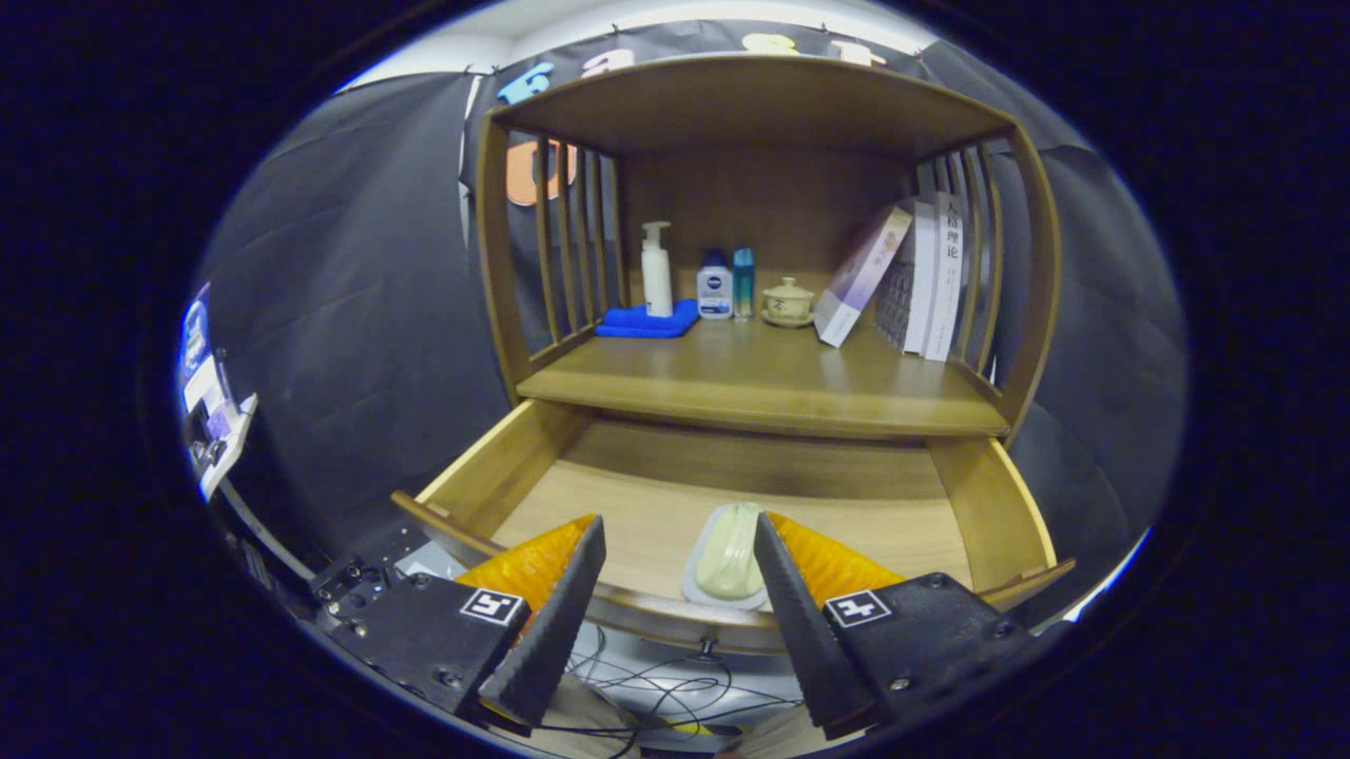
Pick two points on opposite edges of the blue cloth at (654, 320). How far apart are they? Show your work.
Real span ≈ 16.2 cm
Opposite edges: (596, 329), (698, 315)
Span in pixels = sqrt((698 - 596)^2 + (329 - 315)^2) = 103 px
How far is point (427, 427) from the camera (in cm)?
85.3
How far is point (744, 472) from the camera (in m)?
0.379
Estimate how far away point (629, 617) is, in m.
0.154
